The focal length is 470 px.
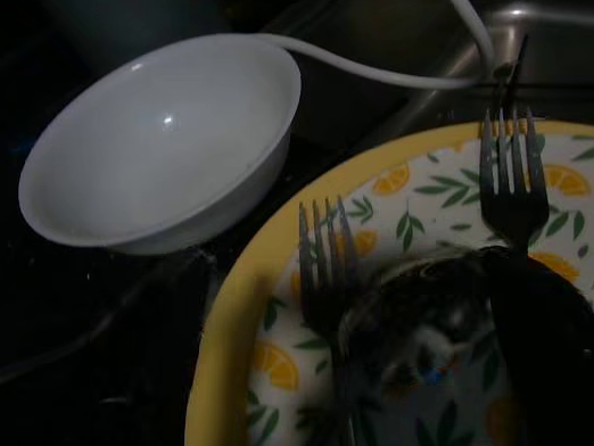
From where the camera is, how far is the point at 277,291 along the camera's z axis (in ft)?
0.61

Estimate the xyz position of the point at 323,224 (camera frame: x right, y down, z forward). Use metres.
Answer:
(0.011, 0.001, 0.197)

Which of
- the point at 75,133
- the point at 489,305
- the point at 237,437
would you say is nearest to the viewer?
the point at 489,305

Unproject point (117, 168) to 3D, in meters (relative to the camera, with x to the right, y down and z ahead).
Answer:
(-0.107, -0.033, 0.278)

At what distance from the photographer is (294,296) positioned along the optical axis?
184 millimetres

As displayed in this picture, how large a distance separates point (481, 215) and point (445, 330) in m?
0.08

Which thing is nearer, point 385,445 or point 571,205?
point 385,445

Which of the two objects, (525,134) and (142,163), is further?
(142,163)

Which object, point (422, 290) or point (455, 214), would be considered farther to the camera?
point (455, 214)

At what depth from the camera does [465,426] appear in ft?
0.39

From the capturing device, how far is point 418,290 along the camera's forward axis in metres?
0.12

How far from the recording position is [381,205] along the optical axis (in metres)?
0.20

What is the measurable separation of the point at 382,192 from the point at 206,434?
0.379 feet

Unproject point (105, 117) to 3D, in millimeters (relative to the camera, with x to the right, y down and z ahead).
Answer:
(-119, -66, 287)

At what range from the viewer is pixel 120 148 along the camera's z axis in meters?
0.28

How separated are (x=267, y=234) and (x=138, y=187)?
4.42 inches

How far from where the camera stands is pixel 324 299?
178 mm

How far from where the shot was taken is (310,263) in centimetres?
18.8

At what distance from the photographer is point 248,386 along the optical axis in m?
0.17

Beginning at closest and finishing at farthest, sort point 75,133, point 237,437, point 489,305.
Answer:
point 489,305 → point 237,437 → point 75,133

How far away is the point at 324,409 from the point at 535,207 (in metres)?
0.11

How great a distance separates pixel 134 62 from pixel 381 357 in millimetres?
251

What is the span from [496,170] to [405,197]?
40 mm
